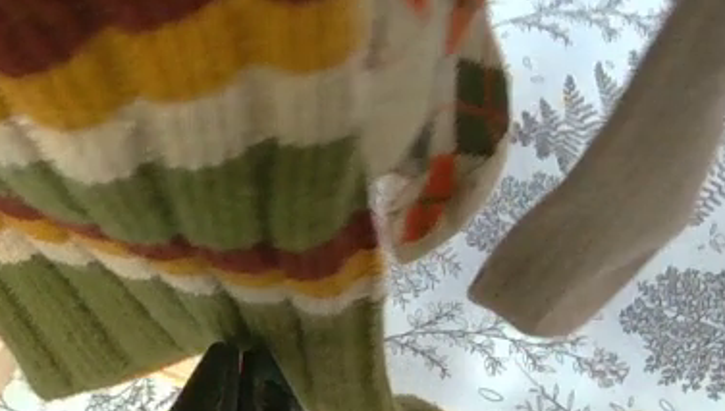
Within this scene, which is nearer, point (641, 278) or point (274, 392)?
point (274, 392)

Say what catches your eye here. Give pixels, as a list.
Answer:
- green-striped sock (76,207)

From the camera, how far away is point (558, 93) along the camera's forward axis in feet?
1.539

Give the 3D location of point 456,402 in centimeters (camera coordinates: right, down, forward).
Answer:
(4.2, 9.1, 39.0)

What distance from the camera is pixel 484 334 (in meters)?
0.405

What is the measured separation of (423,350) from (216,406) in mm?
302

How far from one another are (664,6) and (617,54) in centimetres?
4.2

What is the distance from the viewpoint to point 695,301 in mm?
411

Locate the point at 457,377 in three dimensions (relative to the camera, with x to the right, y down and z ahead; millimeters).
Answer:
(43, 81, 396)

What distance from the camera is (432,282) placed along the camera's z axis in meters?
0.419

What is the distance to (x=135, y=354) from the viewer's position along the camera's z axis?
0.139m

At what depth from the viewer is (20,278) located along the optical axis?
0.404 ft

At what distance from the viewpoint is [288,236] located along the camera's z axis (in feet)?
0.330

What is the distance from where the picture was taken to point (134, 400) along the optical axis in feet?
1.290

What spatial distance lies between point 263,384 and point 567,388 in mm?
301

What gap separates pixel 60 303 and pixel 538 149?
1.165ft
